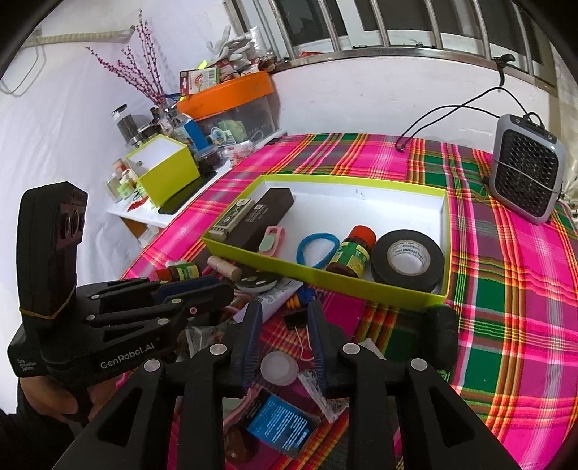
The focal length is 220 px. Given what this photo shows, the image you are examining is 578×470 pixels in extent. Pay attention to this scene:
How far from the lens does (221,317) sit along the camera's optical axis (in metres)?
0.207

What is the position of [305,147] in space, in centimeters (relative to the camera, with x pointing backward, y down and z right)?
(-48.9, -23.9, 4.3)

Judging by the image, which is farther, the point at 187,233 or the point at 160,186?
the point at 160,186

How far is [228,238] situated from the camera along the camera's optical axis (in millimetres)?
268

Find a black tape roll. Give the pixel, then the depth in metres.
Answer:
[408,259], 0.186 metres

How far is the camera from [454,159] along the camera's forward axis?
30.8 centimetres

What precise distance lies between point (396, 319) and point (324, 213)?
0.167 meters

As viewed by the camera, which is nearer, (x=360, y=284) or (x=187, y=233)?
(x=360, y=284)

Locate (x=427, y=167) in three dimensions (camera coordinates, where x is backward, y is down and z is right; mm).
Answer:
(-307, -137, 238)

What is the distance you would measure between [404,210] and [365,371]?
23.9 centimetres

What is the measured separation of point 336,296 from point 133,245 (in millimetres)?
1117

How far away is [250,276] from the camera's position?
228 mm

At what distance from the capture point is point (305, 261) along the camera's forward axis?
0.780ft

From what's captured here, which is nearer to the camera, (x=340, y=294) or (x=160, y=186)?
(x=340, y=294)

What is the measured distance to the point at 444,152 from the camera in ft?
1.096

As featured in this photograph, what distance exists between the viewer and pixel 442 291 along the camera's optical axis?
0.491ft

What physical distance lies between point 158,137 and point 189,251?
1.751 feet

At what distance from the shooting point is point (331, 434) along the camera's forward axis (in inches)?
4.71
